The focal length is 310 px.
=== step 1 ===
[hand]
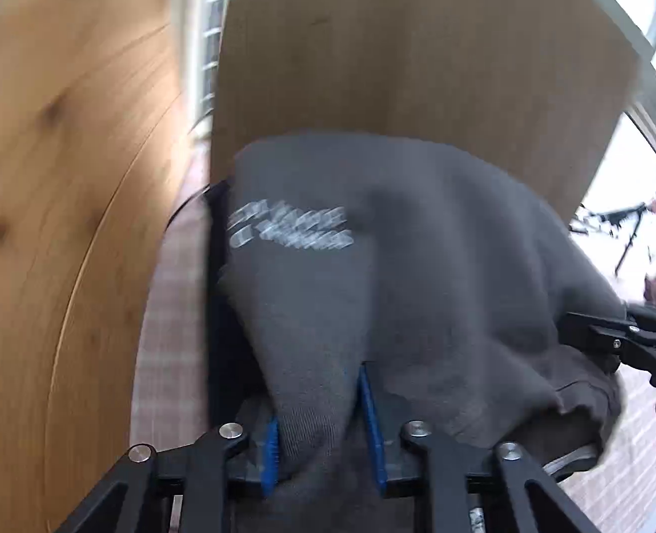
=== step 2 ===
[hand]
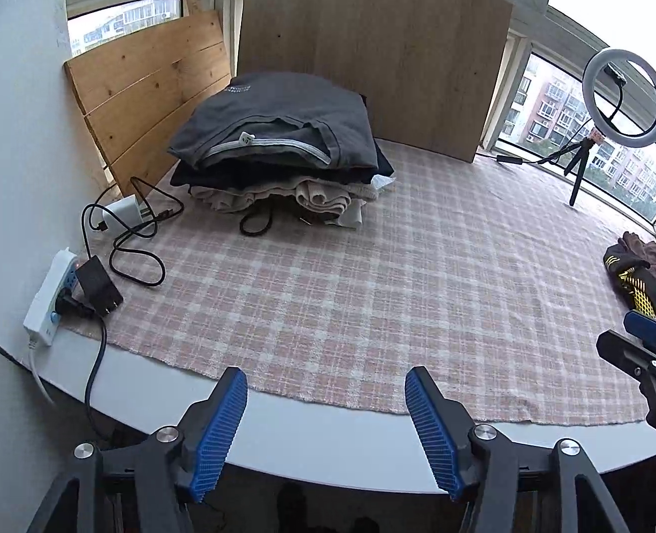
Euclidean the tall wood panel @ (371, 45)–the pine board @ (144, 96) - 42 cm.
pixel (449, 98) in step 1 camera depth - 24 cm.
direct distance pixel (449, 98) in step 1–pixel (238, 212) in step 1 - 23 cm.
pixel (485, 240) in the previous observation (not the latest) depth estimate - 13 cm.
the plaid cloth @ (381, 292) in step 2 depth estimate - 35 cm.
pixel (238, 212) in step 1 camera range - 11 cm.
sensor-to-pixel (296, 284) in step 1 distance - 10 cm.
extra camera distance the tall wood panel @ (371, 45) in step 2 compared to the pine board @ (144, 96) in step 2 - 11 cm.
